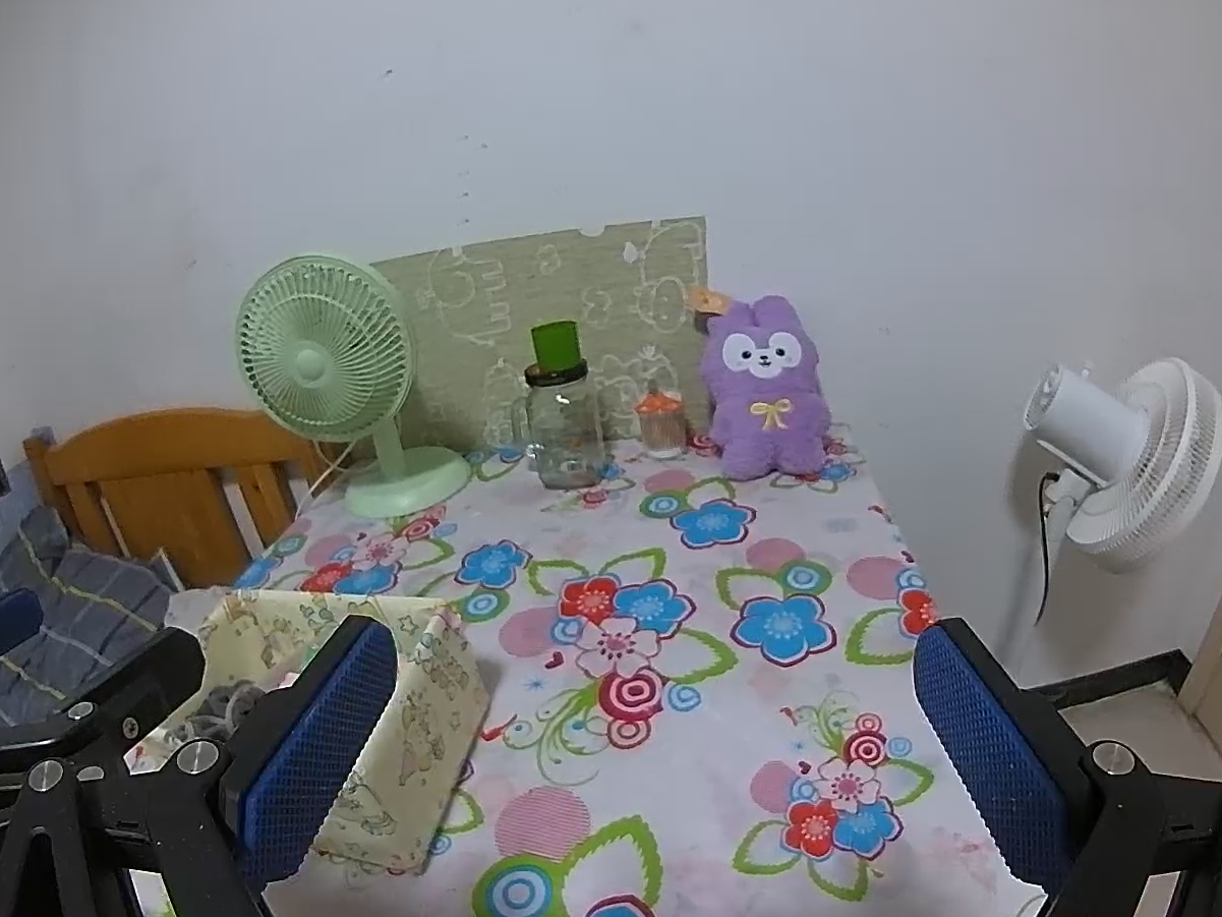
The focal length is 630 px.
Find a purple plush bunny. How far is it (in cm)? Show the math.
Position in the image: (768, 423)
Opposite edges: (712, 395), (817, 381)
Size in pixels = sqrt((817 - 712)^2 + (395 - 381)^2) = 106 px
Actual size: about 12.2 cm
Distance = focal length * actual size / size in pixels = 630 * 12.2 / 106 = 72.5 cm
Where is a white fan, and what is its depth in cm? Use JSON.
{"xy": [1142, 451], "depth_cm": 58.9}
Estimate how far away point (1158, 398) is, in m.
0.589
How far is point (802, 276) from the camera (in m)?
0.753
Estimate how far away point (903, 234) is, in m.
0.721
